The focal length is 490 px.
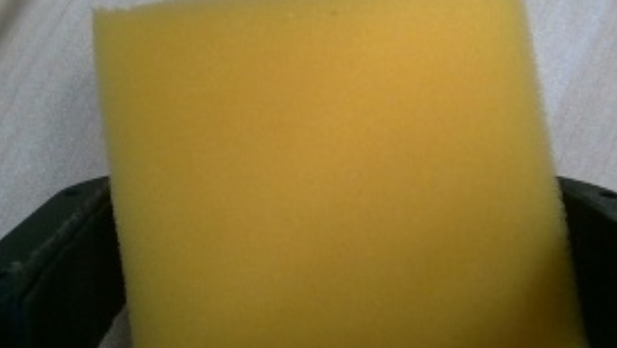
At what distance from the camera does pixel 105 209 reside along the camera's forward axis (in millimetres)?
79

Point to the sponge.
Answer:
(340, 213)

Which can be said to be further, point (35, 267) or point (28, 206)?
point (28, 206)

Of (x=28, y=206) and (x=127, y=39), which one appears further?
(x=28, y=206)

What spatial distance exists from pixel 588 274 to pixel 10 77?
0.115 metres

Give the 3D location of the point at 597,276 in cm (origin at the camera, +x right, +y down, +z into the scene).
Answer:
(4.6, 1.6, 8.0)

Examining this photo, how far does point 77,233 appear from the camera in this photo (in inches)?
2.82

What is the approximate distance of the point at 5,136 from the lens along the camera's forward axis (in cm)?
9.8

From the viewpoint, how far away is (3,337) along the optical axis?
59mm

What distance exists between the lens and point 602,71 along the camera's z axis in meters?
0.115

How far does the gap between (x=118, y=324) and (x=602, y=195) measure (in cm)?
9.2

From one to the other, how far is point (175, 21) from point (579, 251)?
76 mm

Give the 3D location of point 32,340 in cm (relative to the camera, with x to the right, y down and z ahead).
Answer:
(-3.5, 2.1, 6.1)

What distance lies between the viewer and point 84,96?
0.100 metres

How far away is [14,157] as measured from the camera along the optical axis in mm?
98

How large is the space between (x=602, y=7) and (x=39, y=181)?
13.1cm

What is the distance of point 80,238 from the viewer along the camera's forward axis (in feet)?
0.236
